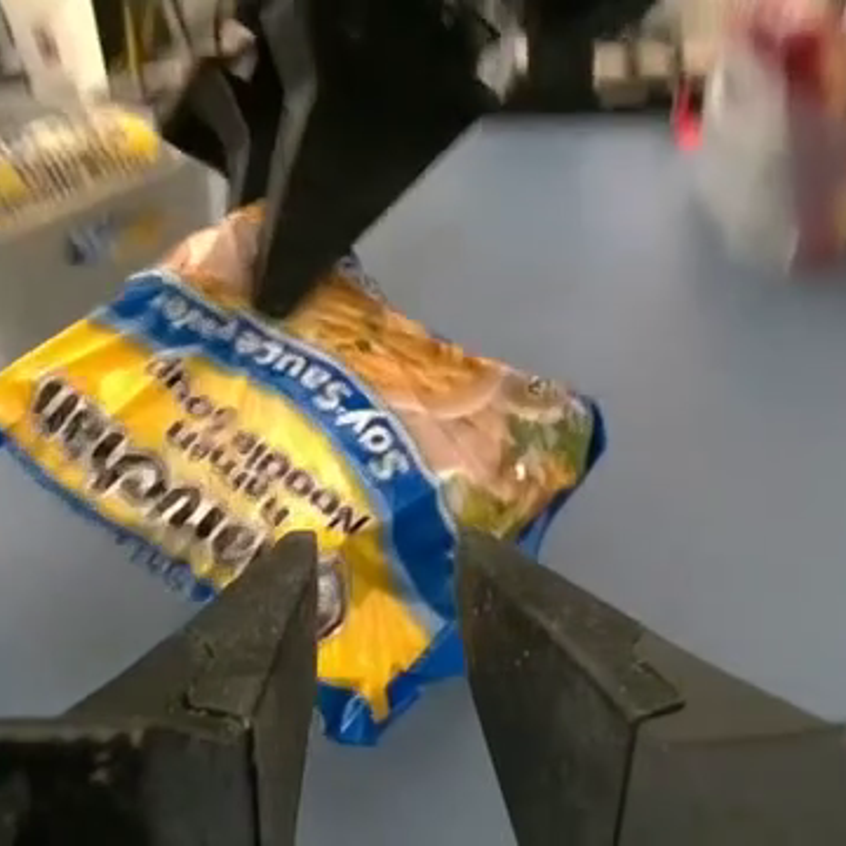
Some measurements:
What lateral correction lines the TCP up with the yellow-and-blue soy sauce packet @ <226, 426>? left 3.2 cm
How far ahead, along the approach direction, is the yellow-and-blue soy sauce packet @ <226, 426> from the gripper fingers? 6.9 cm
